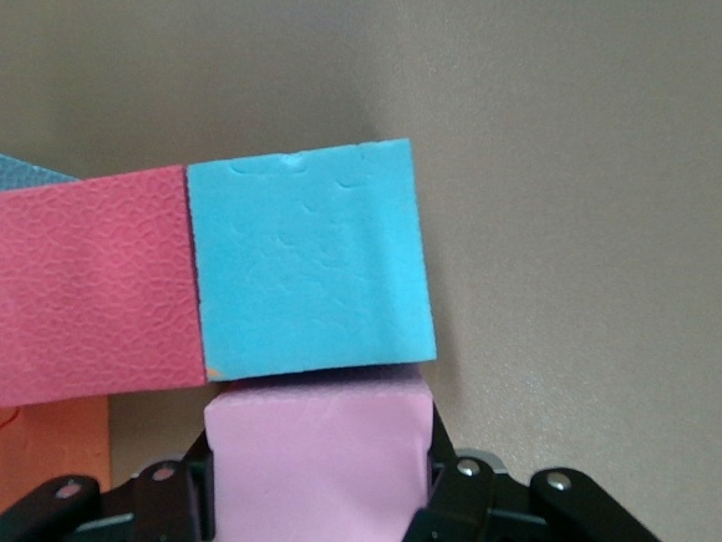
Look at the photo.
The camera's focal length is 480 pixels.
**If rows were numbered upward starting from the bottom edge, which of the pinkish-red block near x=93, y=293 or the pink block near x=321, y=454 would be in a higher-numbered row?**
The pinkish-red block

**Cropping away the upper part of the picture bit by bit, which of the pink block near x=321, y=454 or the pinkish-red block near x=93, y=293 is the last to remain?**
The pink block

**Is it true or false that the pink block near x=321, y=454 lies on the side of the pinkish-red block near x=93, y=293 opposite the left?**
True

**If the pinkish-red block near x=93, y=293 is towed to the right on screen, is it being pulled toward the pink block near x=321, y=454?**
Yes

